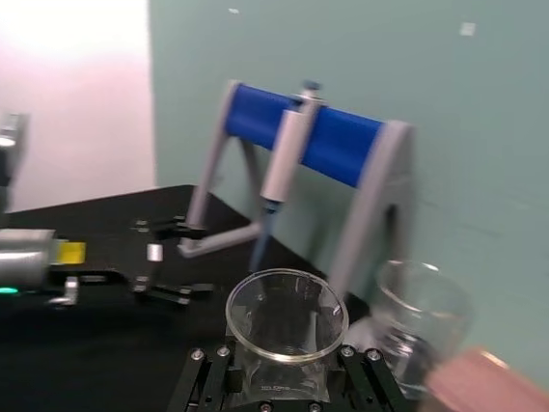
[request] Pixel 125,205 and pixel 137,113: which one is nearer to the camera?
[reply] Pixel 125,205
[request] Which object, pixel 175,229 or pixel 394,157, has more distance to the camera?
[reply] Pixel 175,229
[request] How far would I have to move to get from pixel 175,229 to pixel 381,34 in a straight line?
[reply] 32.8 centimeters
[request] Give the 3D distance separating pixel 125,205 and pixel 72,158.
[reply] 34.9 centimeters
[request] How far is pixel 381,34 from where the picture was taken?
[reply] 44.5 centimeters
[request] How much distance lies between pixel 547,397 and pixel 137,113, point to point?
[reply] 101.4 centimeters
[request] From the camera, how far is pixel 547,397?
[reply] 35.8 centimeters
